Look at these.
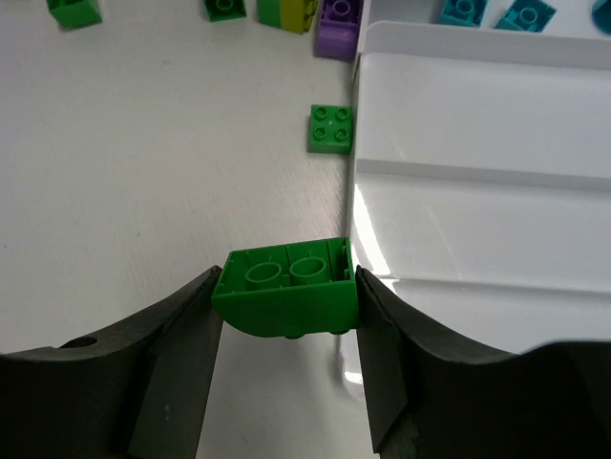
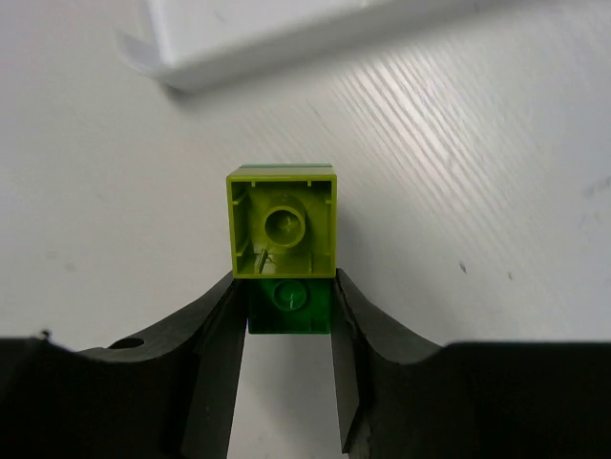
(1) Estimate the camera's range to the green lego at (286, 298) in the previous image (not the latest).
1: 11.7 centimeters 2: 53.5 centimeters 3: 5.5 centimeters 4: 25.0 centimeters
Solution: 1
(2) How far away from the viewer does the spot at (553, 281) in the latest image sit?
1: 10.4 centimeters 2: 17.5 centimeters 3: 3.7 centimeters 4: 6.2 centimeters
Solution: 2
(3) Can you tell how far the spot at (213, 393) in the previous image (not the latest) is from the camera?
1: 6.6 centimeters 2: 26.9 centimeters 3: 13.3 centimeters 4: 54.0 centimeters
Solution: 2
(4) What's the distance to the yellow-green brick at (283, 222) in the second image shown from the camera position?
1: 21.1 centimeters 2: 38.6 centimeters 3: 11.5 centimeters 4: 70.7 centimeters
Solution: 3
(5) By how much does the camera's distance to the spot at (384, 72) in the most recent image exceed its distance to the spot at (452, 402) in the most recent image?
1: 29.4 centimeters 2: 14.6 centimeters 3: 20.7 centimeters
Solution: 2
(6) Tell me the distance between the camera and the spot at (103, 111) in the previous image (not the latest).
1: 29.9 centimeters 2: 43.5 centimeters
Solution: 1
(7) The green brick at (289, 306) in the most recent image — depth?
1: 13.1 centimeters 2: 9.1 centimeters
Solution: 1
